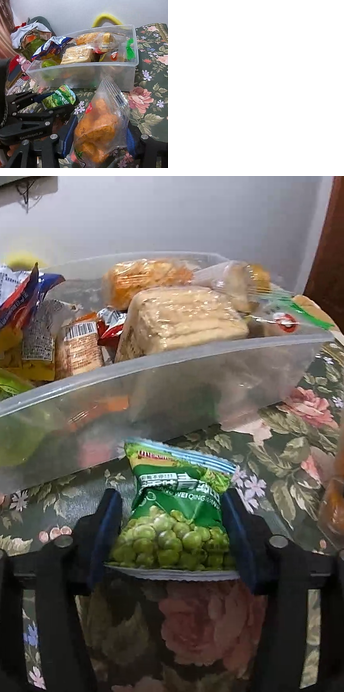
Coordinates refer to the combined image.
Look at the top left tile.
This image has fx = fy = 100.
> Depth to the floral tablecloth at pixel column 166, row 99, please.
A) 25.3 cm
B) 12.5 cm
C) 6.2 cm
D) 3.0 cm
B
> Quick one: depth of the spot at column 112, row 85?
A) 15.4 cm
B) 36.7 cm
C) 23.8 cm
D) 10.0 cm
D
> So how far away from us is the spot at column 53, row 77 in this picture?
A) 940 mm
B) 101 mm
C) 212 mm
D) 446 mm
C
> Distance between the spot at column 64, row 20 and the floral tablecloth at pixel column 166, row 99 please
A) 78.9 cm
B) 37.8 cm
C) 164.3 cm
C
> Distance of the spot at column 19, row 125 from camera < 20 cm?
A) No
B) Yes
B
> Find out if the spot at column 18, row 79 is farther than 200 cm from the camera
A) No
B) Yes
A
